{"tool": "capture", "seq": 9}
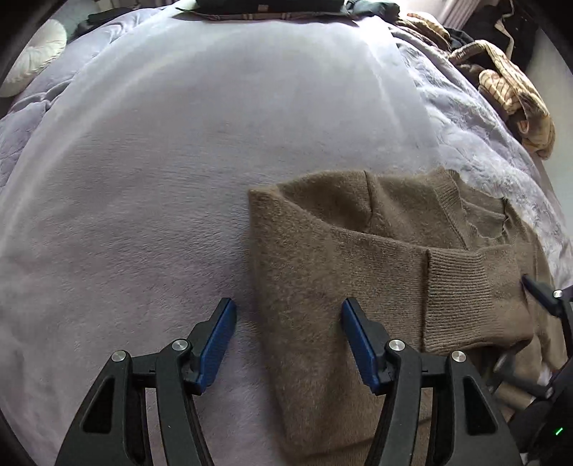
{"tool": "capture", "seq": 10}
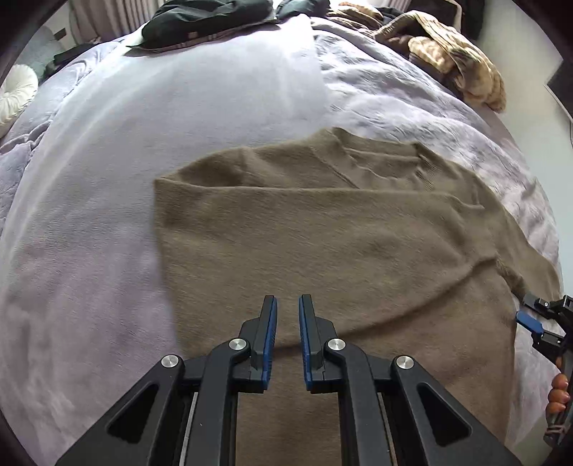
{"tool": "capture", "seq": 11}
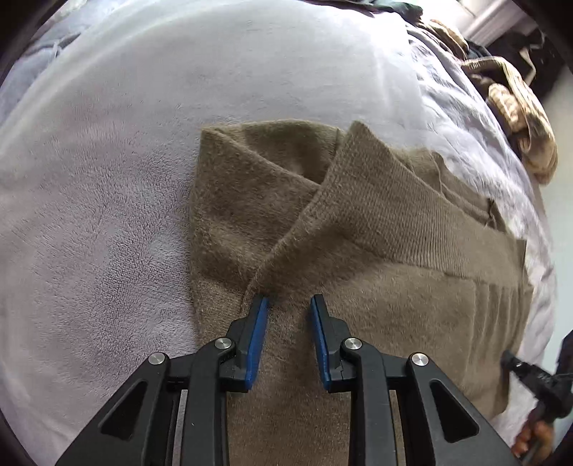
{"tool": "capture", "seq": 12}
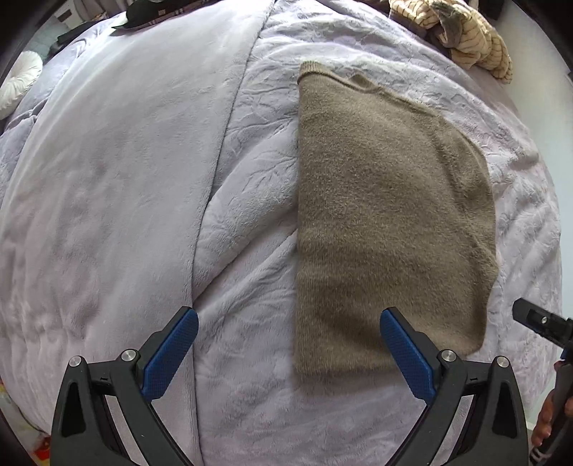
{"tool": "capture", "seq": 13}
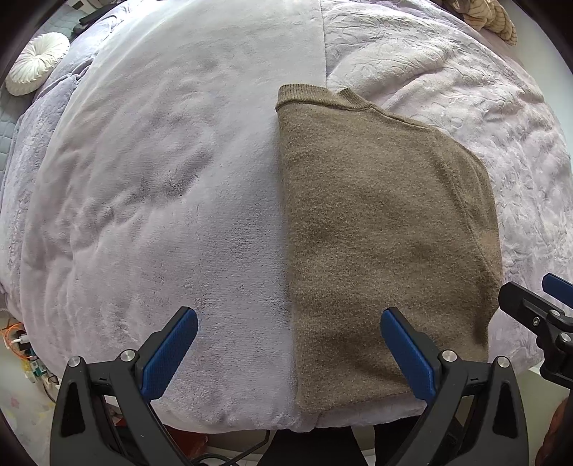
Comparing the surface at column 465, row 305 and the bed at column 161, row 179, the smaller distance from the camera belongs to the surface at column 465, row 305.
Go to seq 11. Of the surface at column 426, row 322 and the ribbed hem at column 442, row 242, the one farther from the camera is the ribbed hem at column 442, row 242.
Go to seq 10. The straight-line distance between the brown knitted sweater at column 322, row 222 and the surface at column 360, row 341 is 10.8 cm.
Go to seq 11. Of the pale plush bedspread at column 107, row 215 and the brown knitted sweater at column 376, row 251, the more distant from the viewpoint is the brown knitted sweater.
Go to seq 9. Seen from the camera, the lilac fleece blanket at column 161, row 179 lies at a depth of 12.1 cm.
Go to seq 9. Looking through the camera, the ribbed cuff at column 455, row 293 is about 12.9 cm away.
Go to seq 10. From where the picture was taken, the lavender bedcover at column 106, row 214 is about 16.1 cm away.
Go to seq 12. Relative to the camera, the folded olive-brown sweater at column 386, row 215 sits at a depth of 18.9 cm.
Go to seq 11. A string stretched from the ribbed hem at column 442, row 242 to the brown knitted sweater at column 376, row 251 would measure 7.0 cm.
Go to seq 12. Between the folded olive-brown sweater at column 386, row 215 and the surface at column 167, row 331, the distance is 19.1 cm.
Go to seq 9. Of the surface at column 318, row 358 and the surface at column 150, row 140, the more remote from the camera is the surface at column 150, row 140.
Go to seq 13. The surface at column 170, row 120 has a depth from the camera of 20.4 cm.
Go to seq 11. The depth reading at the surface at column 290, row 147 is 12.6 cm.
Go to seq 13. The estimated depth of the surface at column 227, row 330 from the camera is 18.2 cm.
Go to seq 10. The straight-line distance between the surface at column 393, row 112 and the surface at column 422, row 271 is 24.1 cm.
